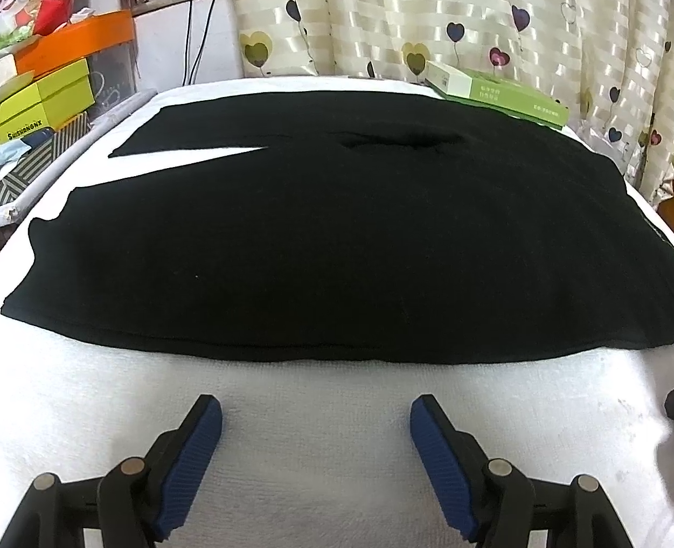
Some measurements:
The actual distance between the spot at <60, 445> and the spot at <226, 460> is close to 79 millimetres.
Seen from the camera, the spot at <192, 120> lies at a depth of 315 millimetres.
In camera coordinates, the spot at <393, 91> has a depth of 434 millimetres.
